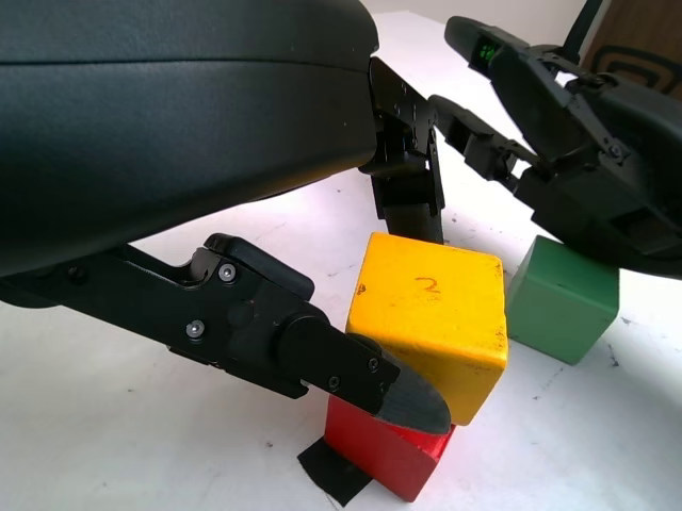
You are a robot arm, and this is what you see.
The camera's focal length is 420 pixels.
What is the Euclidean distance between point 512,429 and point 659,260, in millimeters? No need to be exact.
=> The 3D distance between point 512,429 and point 659,260 comes to 116 mm.
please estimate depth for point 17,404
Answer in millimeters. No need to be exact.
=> In camera coordinates, point 17,404 has a depth of 198 mm.
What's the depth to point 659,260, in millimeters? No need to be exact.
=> The distance between the lens and point 659,260 is 214 mm.
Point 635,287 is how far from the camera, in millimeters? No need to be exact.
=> Along the camera's viewing axis, point 635,287 is 312 mm out.
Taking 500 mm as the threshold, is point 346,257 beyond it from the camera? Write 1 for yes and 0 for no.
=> 0
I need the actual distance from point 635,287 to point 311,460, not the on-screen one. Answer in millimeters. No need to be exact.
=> The distance separating point 635,287 and point 311,460 is roughly 273 mm.
